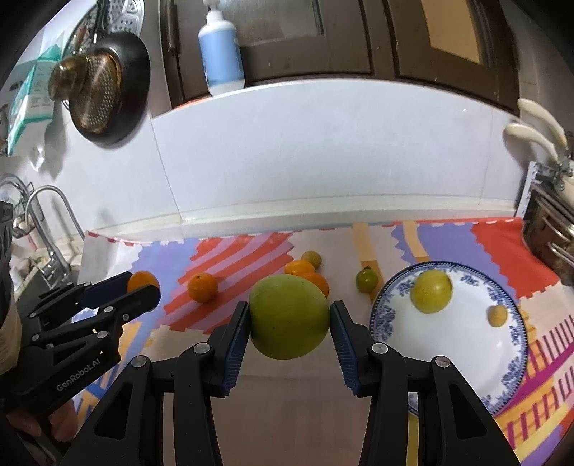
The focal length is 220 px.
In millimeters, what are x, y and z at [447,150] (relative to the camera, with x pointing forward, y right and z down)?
(268, 256, -157)

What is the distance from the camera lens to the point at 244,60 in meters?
0.27

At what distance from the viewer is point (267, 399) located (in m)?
0.17

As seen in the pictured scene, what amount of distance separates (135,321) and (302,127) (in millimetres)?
369

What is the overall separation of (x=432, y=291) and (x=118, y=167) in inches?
21.29

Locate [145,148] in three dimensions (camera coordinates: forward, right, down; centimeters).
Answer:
(29.8, -25.1, -17.2)

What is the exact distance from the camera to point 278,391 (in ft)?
0.57

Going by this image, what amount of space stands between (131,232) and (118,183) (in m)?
0.11

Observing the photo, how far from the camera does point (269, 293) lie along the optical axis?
4.20 inches

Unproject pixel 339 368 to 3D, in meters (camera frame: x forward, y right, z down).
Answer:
(0.186, 0.047, 0.117)

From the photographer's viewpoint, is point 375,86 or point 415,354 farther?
point 375,86

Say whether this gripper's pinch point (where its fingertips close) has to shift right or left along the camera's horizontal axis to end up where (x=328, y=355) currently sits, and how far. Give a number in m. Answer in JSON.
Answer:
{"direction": "right", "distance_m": 0.037}

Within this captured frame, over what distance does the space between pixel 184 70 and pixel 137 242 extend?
0.37 meters

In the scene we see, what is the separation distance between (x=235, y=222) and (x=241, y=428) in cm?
30.4

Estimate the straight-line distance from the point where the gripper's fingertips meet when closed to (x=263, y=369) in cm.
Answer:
11.1

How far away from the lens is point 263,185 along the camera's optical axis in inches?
13.37

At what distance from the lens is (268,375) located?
188 millimetres

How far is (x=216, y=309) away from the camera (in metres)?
0.26

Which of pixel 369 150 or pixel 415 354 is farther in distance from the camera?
pixel 369 150

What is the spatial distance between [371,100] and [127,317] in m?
0.36

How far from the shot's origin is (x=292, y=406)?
6.33 inches

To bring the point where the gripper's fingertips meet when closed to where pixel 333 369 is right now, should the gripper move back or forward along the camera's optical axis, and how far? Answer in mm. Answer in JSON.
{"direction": "forward", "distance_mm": 57}

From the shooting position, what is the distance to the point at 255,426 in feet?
0.48

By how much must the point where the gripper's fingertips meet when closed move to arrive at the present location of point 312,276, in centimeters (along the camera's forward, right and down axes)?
(11.3, 2.3, -0.3)

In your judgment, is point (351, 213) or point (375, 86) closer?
point (375, 86)

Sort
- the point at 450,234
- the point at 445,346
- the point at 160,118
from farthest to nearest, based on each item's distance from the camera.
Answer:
1. the point at 450,234
2. the point at 160,118
3. the point at 445,346

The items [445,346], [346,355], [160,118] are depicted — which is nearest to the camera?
[346,355]
